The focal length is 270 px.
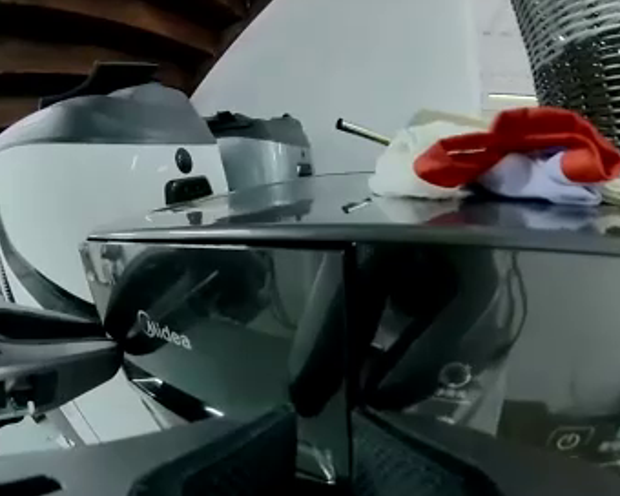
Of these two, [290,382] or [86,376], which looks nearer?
[290,382]

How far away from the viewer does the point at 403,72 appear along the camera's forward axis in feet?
4.035

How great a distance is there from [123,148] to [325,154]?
1212 mm

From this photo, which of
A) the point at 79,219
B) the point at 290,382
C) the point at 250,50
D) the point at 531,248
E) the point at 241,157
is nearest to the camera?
the point at 531,248

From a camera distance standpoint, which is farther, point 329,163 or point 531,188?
point 329,163

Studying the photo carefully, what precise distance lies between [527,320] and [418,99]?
4.944 feet

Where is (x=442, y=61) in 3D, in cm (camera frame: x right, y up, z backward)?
(64.7, 95.5, -116.2)

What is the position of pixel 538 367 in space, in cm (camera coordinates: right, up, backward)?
(7.8, -4.0, -7.0)

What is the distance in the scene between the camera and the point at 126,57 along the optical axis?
43.86 inches

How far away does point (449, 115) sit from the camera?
1220mm

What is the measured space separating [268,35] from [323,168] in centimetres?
82.7

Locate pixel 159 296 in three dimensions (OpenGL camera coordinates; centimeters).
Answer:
(-7.4, -2.3, -12.5)

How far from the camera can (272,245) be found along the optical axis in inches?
3.95

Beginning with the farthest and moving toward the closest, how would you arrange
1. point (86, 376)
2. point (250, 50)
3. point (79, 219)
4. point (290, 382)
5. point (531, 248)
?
point (250, 50)
point (79, 219)
point (86, 376)
point (290, 382)
point (531, 248)

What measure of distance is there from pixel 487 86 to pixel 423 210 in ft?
12.442

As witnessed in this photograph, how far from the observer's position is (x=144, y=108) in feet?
1.495

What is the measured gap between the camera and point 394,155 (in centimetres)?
32.8

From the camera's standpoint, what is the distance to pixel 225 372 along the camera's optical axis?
115 millimetres

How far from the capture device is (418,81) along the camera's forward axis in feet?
4.032

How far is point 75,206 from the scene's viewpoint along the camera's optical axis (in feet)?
1.186

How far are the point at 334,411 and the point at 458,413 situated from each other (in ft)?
0.155

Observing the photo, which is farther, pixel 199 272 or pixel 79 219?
pixel 79 219

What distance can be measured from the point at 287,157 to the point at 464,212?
106.5 centimetres
